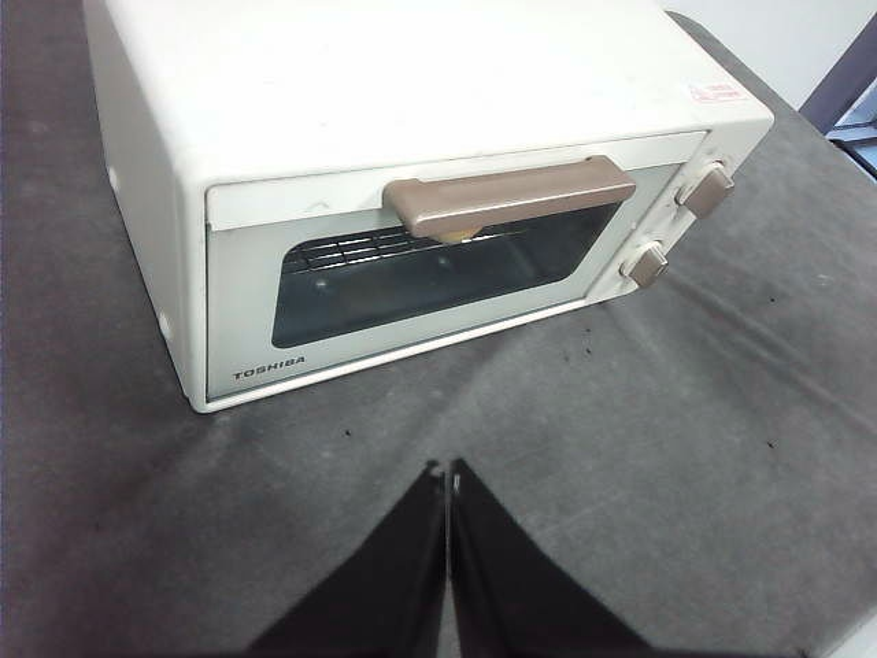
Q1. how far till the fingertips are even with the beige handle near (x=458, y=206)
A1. 164 mm.

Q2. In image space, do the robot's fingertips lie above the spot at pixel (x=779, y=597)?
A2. Yes.

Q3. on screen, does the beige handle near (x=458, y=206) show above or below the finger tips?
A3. Above.

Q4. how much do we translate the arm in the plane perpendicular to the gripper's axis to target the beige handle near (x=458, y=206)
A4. 3 mm right; 27 mm up.

